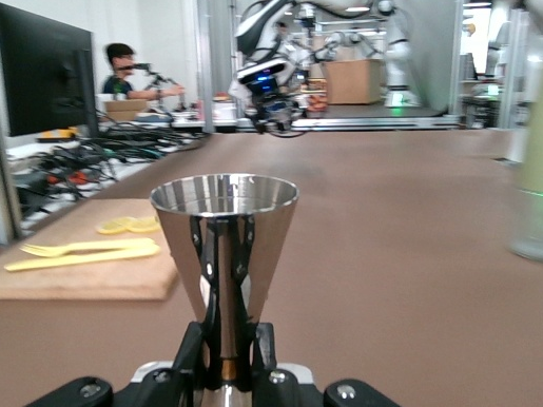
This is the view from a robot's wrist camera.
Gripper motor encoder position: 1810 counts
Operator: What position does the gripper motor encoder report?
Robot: The gripper motor encoder reports a position of 1810 counts.
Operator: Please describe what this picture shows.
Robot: A black gripper holds a shiny, cone-shaped metal cup above a brown table, with a wooden board, yellow utensils, a monitor, robot arms and a seated person also in view.
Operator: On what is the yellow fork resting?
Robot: On the wooden board.
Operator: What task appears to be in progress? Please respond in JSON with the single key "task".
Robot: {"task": "holding a metal cup with a robotic gripper over a table"}
Operator: I need to know: is the steel cone cup at x=224, y=240 over 6 centimetres from the camera? (yes/no)
Robot: Yes
Operator: Please report the distance between the lens and pixel x=109, y=200. I need it in centimeters. No need to be exact. Spell it out.
Robot: Seventy-four centimetres
